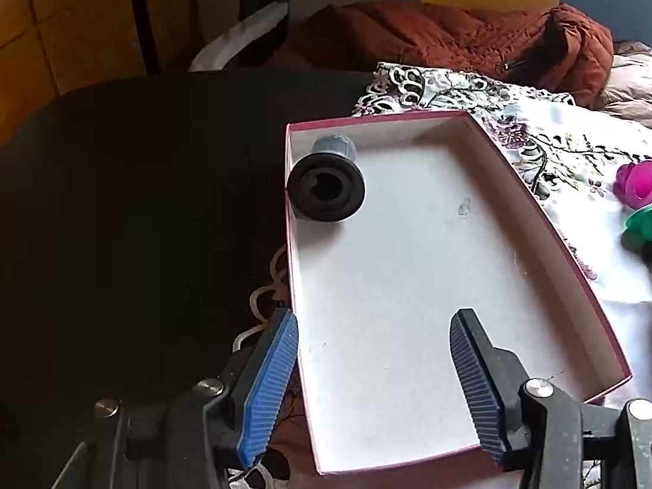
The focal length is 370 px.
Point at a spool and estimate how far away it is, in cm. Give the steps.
Pixel: (326, 182)
Edges: (287, 190), (359, 171)
Size in the image = √((359 − 287)² + (190 − 171)²) = 74 px
True size ≈ 5.8 cm
Depth = focal length × true size ÷ size in the image = 370 × 5.8 ÷ 74 = 29.0 cm
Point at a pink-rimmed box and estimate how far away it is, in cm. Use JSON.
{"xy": [449, 231], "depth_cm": 28.9}
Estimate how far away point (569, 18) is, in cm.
65.9
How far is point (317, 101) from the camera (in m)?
0.445
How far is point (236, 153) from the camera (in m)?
0.367
